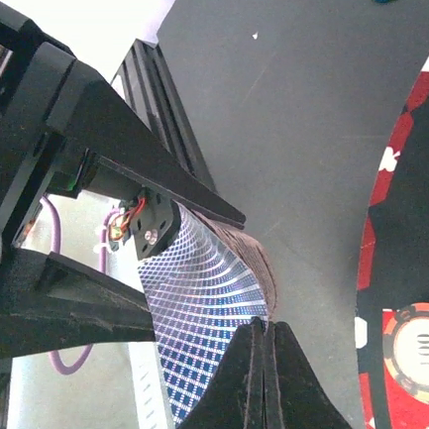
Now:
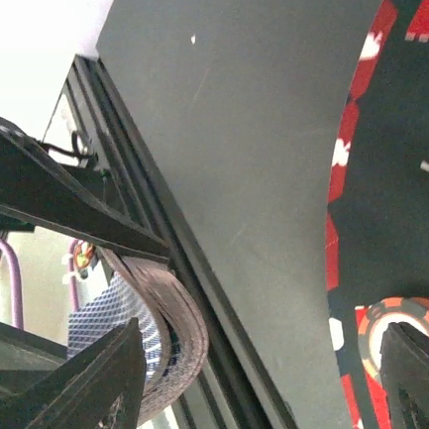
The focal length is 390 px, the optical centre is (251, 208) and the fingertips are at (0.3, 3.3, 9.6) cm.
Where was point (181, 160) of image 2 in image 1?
[226, 149]
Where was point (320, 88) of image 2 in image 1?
[376, 96]
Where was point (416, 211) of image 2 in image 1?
out of view
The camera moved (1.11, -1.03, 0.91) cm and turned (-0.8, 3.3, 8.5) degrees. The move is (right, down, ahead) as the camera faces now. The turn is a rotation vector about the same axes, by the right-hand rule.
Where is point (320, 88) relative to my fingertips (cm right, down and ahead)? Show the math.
Match in image 1: (376, 96)
Lens distortion: small, but the point shifts too little to triangulate reliably
Depth ≈ 23.4 cm
Right of the camera = (x − centre x) × depth / focal length = (320 − 251) × 23.4 / 390 = 4.1 cm
Down from the camera = (y − centre y) × depth / focal length = (88 − 208) × 23.4 / 390 = -7.2 cm
From the fingertips = (right, down, depth) − fingertips = (4.1, -7.2, 23.4) − (0.3, 3.3, 9.6) = (3.8, -10.5, 13.8) cm
If I closed now, would that point be between the fingertips? no
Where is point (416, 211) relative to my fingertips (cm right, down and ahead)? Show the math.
Match in image 1: out of view, so can't triangulate
Depth ≈ 17.8 cm
Right of the camera = (x − centre x) × depth / focal length = (416 − 251) × 17.8 / 390 = 7.5 cm
Down from the camera = (y − centre y) × depth / focal length = (211 − 208) × 17.8 / 390 = 0.1 cm
From the fingertips = (right, down, depth) − fingertips = (7.5, 0.1, 17.8) − (0.3, 3.3, 9.6) = (7.2, -3.2, 8.2) cm
If I closed now, would that point be between the fingertips? no
